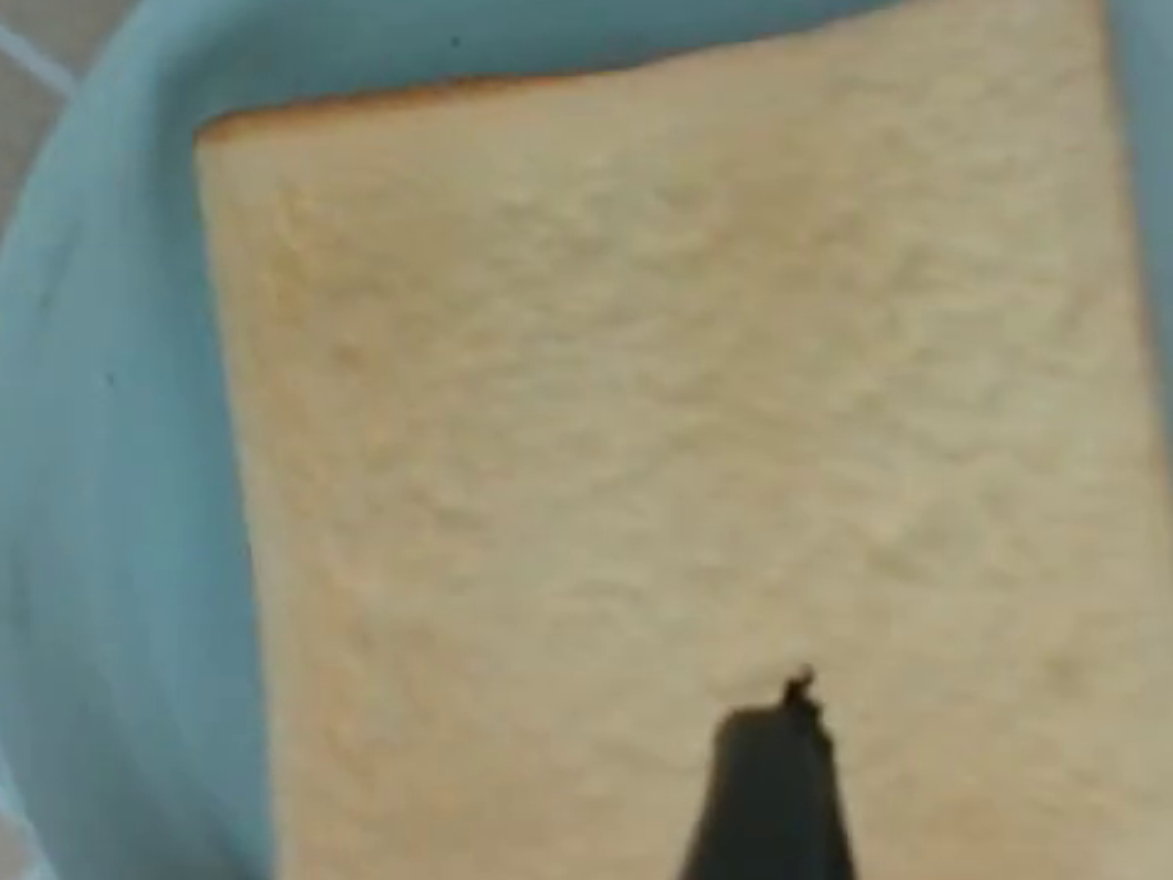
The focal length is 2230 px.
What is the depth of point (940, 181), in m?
0.25
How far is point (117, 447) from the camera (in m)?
0.29
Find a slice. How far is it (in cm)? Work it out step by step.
Pixel: (696, 390)
Edges: (249, 535), (1163, 435)
Apparent span = √((1163 - 249)² + (535 - 435)²) = 919 px
True span ≈ 10.3 cm
Distance = focal length × true span / apparent span = 2230 × 10.3 / 919 = 25.0 cm
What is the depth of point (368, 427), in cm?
25.6
